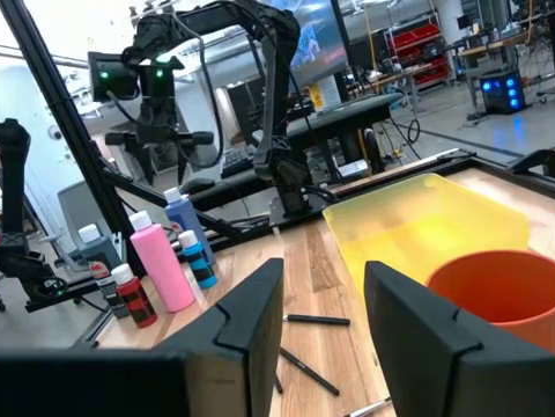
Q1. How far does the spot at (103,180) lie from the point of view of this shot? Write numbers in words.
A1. Seventy-six centimetres

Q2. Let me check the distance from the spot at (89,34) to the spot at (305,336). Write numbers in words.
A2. Four hundred fifty-three centimetres

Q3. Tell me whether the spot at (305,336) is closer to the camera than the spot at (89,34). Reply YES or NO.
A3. YES

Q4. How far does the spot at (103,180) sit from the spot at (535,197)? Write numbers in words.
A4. Seventy-six centimetres

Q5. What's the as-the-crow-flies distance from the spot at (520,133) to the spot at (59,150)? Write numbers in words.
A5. Four hundred fifty-two centimetres

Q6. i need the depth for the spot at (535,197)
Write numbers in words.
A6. Fifty-three centimetres

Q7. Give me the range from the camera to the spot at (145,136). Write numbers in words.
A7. Sixty-two centimetres

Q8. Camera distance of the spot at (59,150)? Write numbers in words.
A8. Three hundred seventy-eight centimetres

